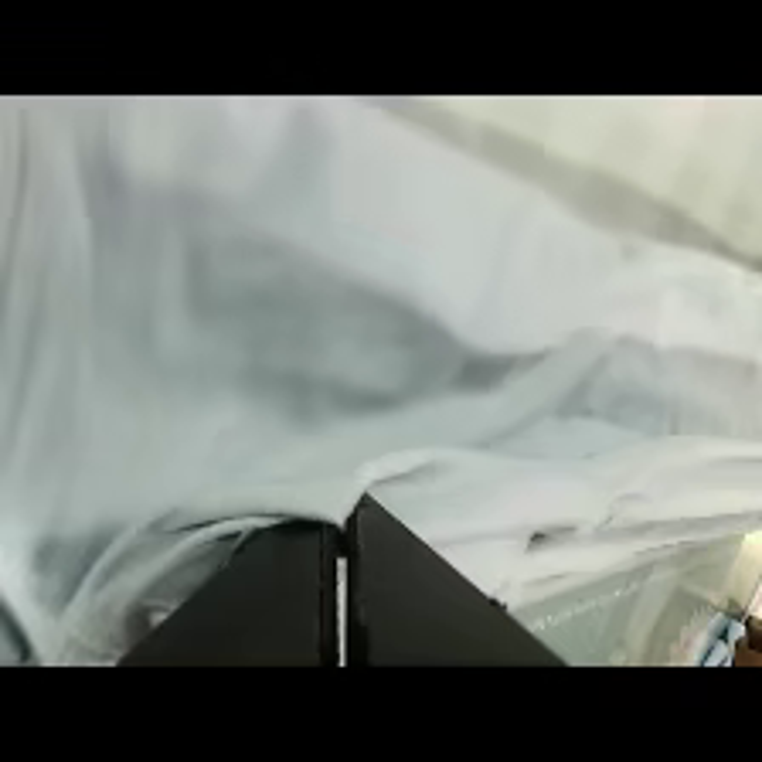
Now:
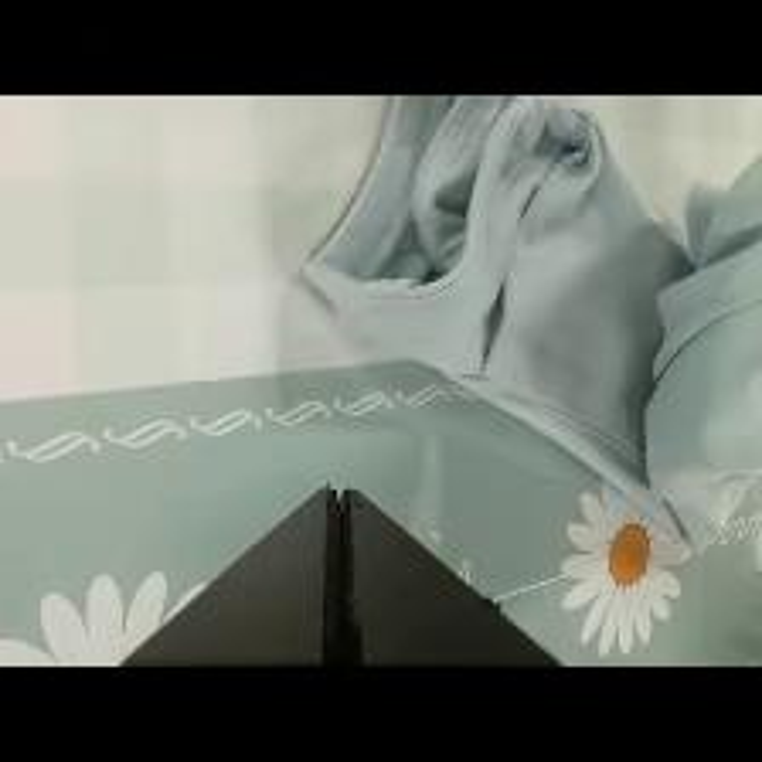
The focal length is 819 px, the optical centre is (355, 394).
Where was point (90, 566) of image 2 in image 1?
out of view
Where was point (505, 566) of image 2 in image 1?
out of view
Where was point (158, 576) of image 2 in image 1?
out of view
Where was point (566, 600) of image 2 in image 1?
out of view
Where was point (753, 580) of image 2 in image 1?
out of view
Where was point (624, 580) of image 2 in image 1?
out of view
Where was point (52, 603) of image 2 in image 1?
out of view
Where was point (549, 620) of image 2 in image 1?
out of view
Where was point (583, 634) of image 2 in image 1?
out of view
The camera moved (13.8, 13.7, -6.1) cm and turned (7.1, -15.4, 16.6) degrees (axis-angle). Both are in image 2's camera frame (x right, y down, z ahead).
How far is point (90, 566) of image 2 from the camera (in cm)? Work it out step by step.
Same point in image 1: out of view, so can't triangulate
Depth ≈ 31.2 cm
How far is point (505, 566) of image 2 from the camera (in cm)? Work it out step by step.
Same point in image 1: out of view, so can't triangulate
Depth ≈ 43.7 cm
